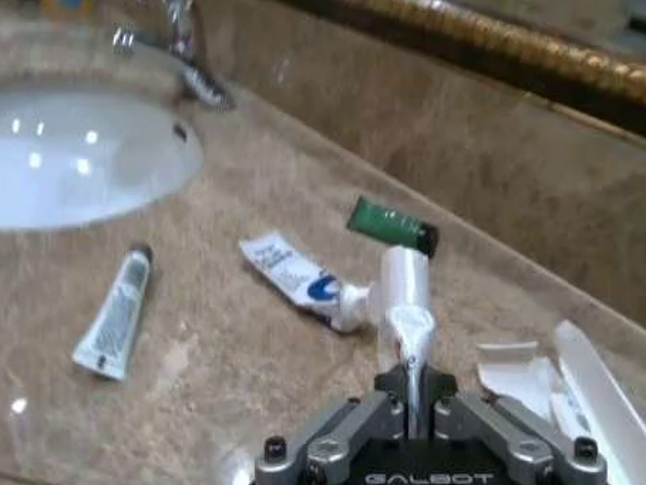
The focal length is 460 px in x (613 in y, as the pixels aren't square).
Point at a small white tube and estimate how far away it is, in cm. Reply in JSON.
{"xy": [103, 352], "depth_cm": 33.9}
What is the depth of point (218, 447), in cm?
30.8
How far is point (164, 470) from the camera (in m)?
0.293
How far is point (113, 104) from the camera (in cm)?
73.6
